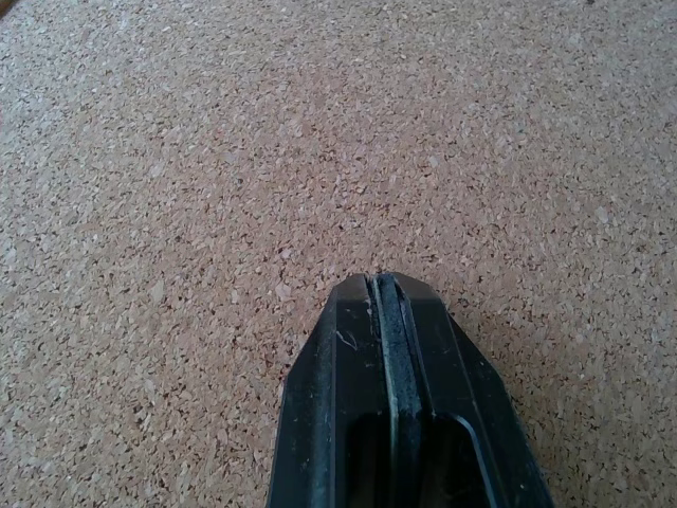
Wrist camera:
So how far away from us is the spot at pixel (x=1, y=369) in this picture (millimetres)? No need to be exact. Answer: ~102 mm
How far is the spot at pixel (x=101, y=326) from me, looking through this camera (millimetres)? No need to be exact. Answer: ~106 mm
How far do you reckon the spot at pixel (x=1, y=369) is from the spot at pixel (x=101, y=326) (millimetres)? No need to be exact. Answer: ~25 mm
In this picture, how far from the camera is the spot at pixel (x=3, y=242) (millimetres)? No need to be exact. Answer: ~116 mm
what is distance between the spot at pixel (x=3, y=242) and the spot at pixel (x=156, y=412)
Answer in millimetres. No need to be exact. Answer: ~69 mm
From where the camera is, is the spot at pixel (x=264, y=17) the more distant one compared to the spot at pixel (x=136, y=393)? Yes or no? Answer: Yes
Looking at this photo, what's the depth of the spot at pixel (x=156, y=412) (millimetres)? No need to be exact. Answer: ~97 mm
